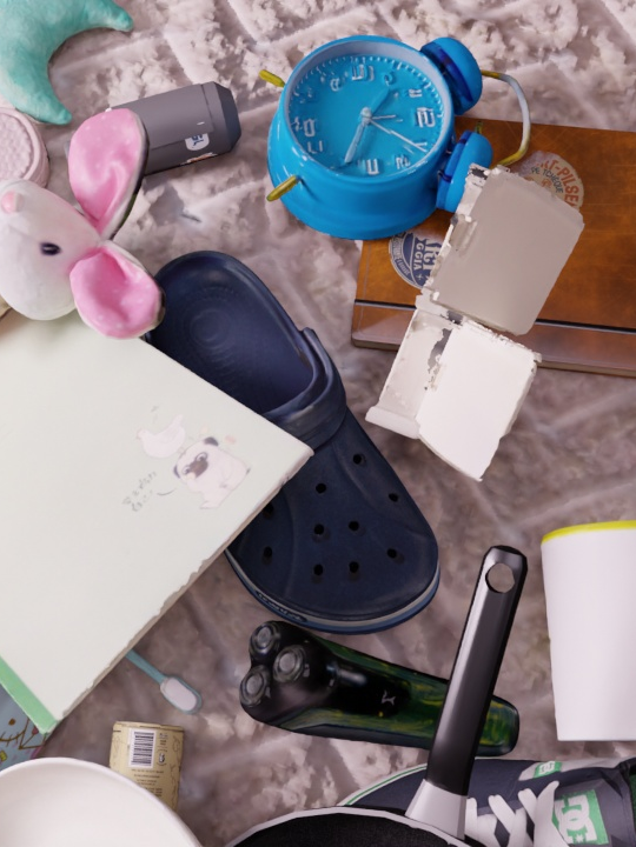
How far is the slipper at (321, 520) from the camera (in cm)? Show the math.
Opposite edges: (166, 263), (380, 632)
Actual size parallel to the image plane ~ 23.7 cm
Size in pixels = sqrt((380 - 166)**2 + (632 - 263)**2) = 427 px
Focal length ~ 1080 px
Distance from the camera = focal length * actual size / size in pixels = 1080 * 23.7 / 427 = 59.9 cm
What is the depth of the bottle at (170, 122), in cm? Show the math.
Opposite edges: (115, 108), (240, 134)
Actual size parallel to the image plane ~ 8.1 cm
Size in pixels = sqrt((240 - 115)**2 + (134 - 108)**2) = 128 px
Distance from the camera = focal length * actual size / size in pixels = 1080 * 8.1 / 128 = 68.3 cm
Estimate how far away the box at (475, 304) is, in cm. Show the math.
Opposite edges: (539, 185), (429, 448)
Actual size parallel to the image plane ~ 14.1 cm
Size in pixels = sqrt((539 - 429)**2 + (448 - 185)**2) = 285 px
Distance from the camera = focal length * actual size / size in pixels = 1080 * 14.1 / 285 = 53.4 cm
